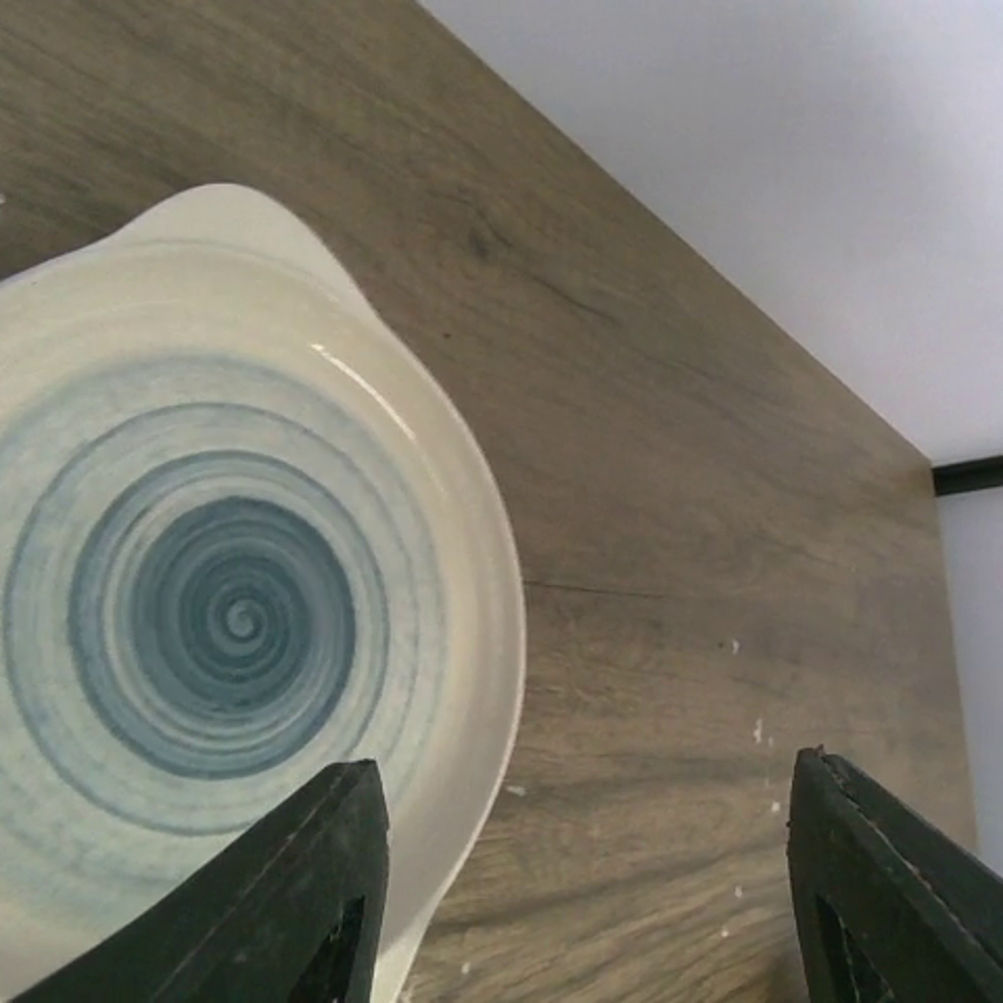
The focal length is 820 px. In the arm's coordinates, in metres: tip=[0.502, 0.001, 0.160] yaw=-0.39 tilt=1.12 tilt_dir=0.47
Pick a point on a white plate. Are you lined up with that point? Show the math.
White plate: at (214, 565)
Spot straight below the gripper: (76, 795)
Error right in the image ≈ 0.023 m
Error up in the image ≈ 0.055 m
Image right, in the arm's axes = (cos(yaw), sin(yaw)) = (cos(-0.39), sin(-0.39)) = (0.925, -0.380)
Image up, in the arm's axes = (-sin(yaw), cos(yaw)) = (0.380, 0.925)
Move = error right × image right + error up × image up = 0.023 × (0.925, -0.380) + 0.055 × (0.380, 0.925) = (0.042, 0.042) m
Goal = tip + move = (0.502, 0.001) + (0.042, 0.042) = (0.544, 0.043) m
Length of the move = √(0.042² + 0.042²) = 0.059 m
Lined up (within 0.02 m)? 0.059 ≥ 0.02, so no
